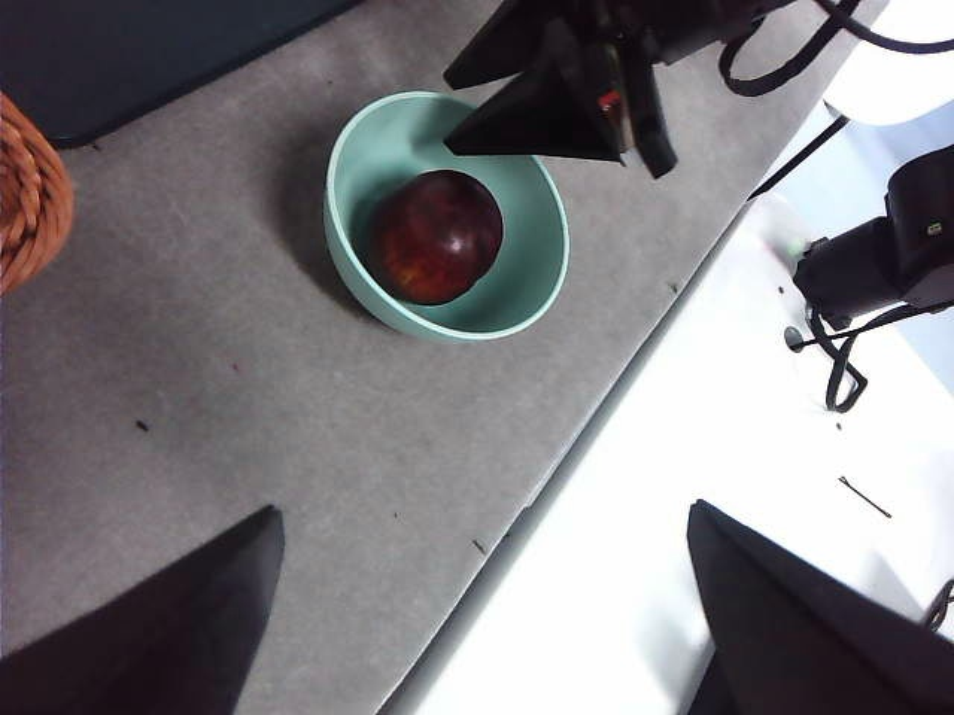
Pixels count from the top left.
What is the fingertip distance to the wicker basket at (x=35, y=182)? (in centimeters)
19.4 centimeters
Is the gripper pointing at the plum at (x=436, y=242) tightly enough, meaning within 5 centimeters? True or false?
true
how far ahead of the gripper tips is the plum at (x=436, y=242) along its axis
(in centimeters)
19.5 centimeters
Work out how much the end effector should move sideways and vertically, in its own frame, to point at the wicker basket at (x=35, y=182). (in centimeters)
left 14.6 centimeters / up 4.8 centimeters
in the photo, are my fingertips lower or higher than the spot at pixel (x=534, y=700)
higher
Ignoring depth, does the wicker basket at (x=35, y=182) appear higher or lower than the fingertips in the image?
higher
